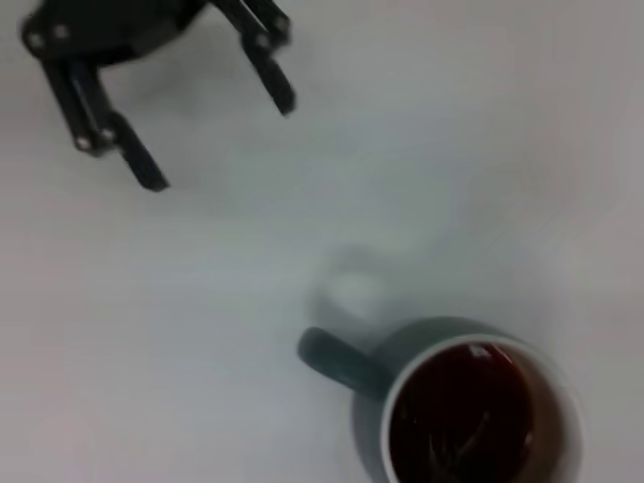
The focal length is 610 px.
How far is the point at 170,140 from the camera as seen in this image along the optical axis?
0.33 m

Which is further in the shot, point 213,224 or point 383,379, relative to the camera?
point 213,224

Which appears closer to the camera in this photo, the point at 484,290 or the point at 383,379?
the point at 383,379

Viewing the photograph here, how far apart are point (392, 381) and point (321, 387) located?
74mm

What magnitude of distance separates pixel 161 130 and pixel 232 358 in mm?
127

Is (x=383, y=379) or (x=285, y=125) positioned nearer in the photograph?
(x=383, y=379)

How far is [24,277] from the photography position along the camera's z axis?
0.31 m

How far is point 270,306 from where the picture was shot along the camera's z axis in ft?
1.04

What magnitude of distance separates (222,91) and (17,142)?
11.0 cm

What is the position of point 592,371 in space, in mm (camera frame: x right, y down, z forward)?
(136, 67, 318)

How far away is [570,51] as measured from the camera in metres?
0.34

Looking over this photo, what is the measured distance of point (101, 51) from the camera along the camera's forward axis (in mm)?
245

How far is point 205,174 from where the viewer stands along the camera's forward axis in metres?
0.32

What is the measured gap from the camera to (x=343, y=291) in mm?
319

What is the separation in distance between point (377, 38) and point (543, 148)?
0.356ft

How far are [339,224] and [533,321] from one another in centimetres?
11.3

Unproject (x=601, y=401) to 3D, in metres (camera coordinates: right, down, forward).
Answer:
(0.140, 0.082, 0.316)

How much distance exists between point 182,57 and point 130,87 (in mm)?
32

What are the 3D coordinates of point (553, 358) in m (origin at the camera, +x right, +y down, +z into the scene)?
(0.117, 0.060, 0.318)

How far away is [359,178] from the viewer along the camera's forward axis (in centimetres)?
32.7

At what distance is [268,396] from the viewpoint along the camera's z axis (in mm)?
310
